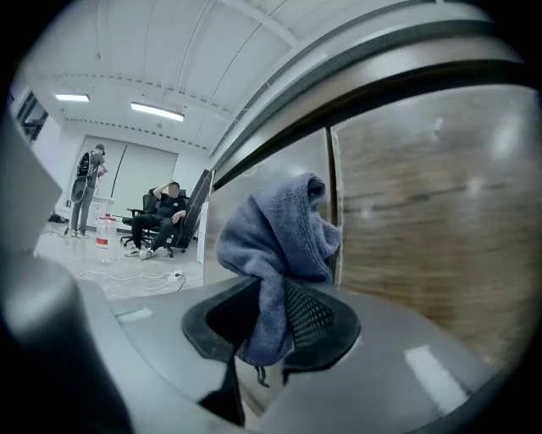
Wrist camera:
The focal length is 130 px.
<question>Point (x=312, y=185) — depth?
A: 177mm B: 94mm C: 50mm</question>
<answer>B</answer>
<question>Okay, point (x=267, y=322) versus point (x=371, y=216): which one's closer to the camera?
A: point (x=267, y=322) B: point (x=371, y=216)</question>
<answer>B</answer>
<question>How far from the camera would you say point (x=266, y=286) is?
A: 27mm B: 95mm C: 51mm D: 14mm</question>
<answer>B</answer>
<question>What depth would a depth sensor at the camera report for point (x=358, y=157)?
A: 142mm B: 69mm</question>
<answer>B</answer>
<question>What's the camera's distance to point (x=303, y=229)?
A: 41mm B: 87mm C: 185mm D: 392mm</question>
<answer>B</answer>
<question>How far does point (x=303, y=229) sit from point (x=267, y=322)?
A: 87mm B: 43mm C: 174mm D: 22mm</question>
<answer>A</answer>
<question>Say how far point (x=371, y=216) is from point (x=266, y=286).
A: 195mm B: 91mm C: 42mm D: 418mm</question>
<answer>B</answer>
